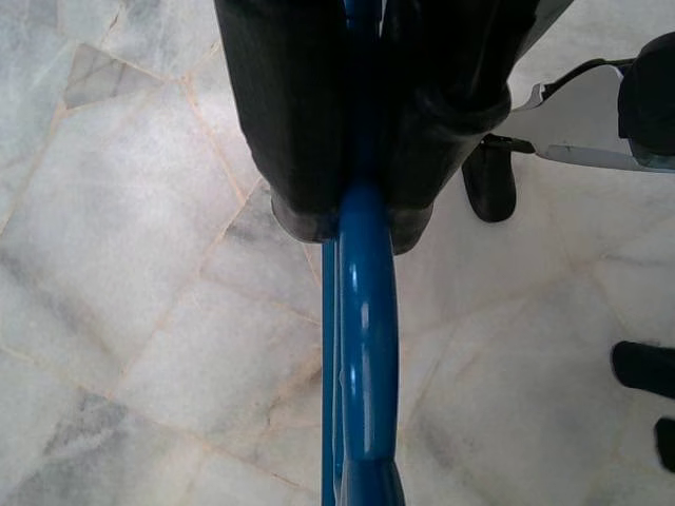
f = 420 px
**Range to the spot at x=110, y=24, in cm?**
64.4 centimetres.

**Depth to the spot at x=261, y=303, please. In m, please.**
0.629 metres.

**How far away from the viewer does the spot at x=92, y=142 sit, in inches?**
25.0 inches.

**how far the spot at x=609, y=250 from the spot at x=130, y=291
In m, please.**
0.728 metres.

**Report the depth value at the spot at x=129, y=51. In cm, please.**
64.3 centimetres.

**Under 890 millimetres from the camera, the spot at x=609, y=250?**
Yes.

